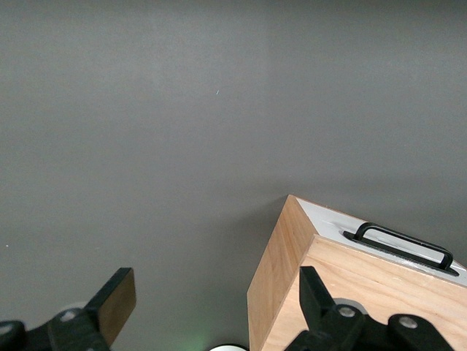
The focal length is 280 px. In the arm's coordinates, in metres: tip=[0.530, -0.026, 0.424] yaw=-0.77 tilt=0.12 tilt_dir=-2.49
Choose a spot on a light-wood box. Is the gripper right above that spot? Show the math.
Light-wood box: at (391, 287)
Spot straight below the gripper: (234, 166)
Gap right in the image ≈ 0.235 m
Gap up in the image ≈ -0.150 m
Image right, in the arm's axes = (cos(yaw), sin(yaw)) = (cos(-0.77), sin(-0.77)) = (0.718, -0.696)
Image up, in the arm's axes = (-sin(yaw), cos(yaw)) = (0.696, 0.718)
Move = gap right × image right + gap up × image up = 0.235 × (0.718, -0.696) + (-0.150) × (0.696, 0.718) = (0.064, -0.271) m
Target = tip + move = (0.530, -0.026) + (0.064, -0.271) = (0.594, -0.297) m
Length of the move = √(0.064² + (-0.271)²) = 0.278 m
Lined up (within 0.02 m)? 0.278 ≥ 0.02, so no
